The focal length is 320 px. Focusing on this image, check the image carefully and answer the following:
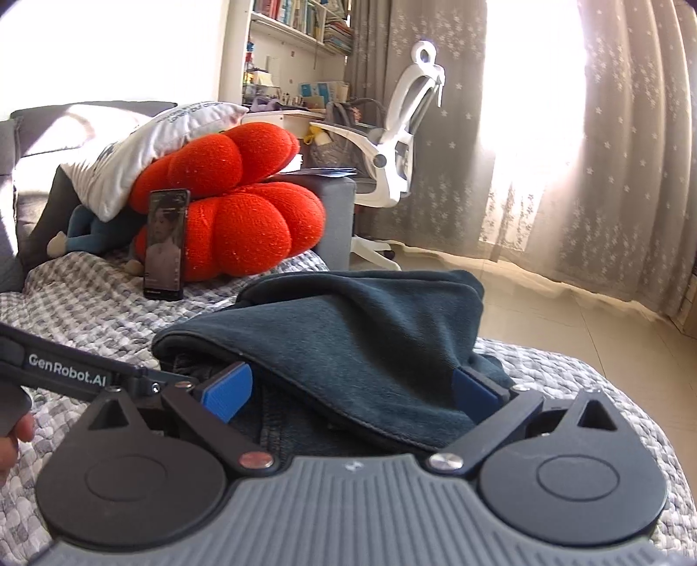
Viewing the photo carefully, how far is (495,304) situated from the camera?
54.06 inches

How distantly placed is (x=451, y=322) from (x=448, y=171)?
1643 millimetres

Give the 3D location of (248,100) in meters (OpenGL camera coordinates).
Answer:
(-0.456, 0.832, -1.205)

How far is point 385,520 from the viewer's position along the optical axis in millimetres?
41

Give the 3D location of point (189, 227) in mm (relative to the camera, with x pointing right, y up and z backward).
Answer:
(-235, 89, -424)

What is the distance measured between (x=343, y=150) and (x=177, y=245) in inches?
39.50

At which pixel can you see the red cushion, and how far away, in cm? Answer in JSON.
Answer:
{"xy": [244, 218], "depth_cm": 45.0}

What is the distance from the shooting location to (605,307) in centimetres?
141.2

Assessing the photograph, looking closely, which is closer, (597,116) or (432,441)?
(432,441)

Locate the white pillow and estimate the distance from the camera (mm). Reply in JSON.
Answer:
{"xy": [144, 144], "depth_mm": 458}

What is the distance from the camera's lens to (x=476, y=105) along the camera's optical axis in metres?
1.445

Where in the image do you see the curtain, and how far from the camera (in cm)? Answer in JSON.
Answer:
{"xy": [545, 131], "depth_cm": 133.4}

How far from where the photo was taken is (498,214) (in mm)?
1618

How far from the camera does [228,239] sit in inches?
17.19

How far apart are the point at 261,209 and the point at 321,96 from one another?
64.30 inches

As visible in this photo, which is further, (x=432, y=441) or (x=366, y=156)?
(x=366, y=156)

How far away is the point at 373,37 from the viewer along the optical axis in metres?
1.569

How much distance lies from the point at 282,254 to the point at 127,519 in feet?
1.537

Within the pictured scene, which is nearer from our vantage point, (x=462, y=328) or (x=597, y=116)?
(x=462, y=328)

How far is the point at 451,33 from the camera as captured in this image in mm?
1339
